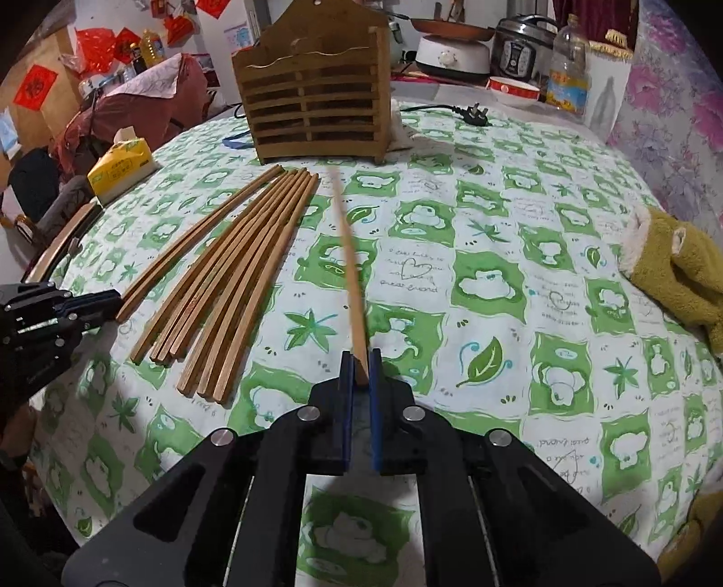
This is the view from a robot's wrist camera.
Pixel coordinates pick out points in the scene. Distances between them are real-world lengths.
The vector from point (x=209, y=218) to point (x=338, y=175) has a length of 12 centimeters.
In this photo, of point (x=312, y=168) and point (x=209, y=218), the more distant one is point (x=312, y=168).
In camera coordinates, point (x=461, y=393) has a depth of 11 centimeters.
